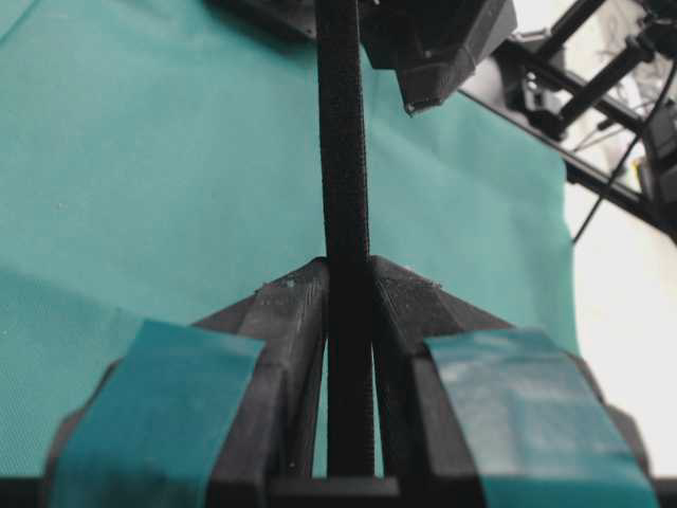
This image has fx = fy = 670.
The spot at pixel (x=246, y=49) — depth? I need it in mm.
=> ~573 mm
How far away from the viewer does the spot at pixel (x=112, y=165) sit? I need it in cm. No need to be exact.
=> ~44 cm
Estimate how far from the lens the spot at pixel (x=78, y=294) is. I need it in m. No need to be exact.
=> ~0.37 m
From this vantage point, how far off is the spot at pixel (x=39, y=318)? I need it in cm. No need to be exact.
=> ~35 cm
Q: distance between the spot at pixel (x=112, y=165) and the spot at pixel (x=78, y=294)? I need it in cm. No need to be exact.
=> ~10 cm
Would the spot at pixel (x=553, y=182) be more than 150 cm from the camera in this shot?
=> No
